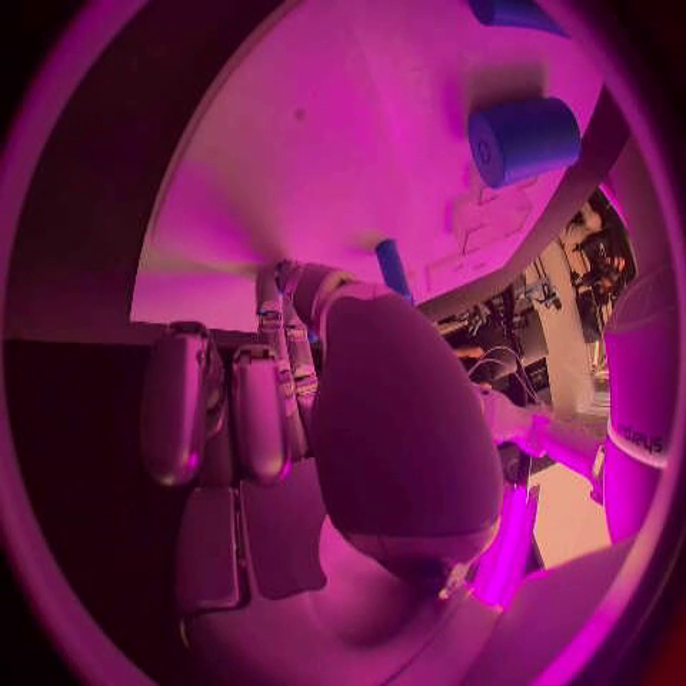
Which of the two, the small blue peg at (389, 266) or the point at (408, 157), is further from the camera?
The small blue peg at (389, 266).
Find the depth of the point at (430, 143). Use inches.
~2.8 inches.
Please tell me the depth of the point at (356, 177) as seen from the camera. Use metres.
~0.086 metres.
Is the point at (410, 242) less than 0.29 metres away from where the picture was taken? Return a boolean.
True
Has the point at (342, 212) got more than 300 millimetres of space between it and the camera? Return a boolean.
False
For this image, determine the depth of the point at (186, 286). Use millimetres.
~111 millimetres.
